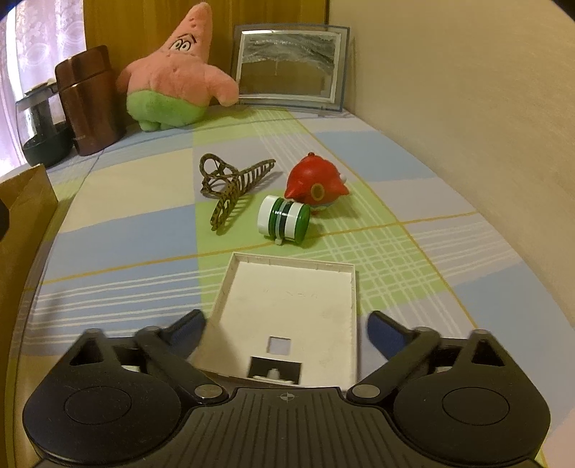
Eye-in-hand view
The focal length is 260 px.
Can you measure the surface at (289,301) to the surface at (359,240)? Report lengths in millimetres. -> It's about 81 mm.
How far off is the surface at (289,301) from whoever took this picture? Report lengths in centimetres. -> 17.1 cm, roughly.
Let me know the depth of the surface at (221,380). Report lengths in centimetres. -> Somewhere near 12.7 cm.
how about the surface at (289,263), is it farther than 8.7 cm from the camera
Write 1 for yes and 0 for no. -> 1
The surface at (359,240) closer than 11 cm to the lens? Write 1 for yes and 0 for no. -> 0
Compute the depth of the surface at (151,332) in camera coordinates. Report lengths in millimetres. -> About 85 mm.
